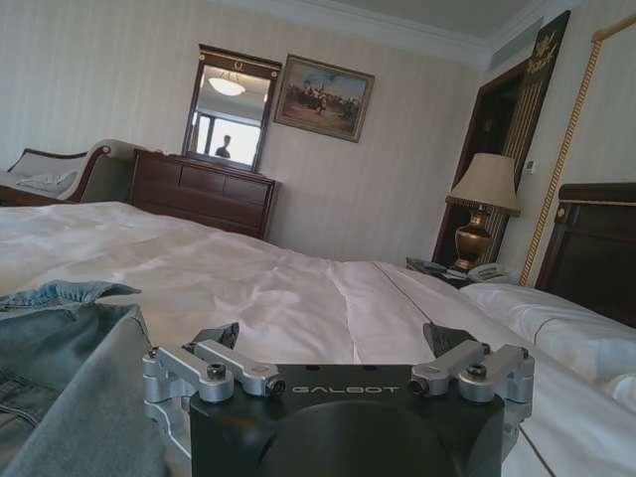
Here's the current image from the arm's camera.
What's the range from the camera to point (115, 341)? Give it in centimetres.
40.0 centimetres
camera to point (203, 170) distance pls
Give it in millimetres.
3169 millimetres
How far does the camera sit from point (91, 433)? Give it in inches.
11.9 inches
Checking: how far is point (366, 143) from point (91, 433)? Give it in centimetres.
355.2 centimetres
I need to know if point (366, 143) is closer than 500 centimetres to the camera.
yes
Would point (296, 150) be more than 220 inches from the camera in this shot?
no
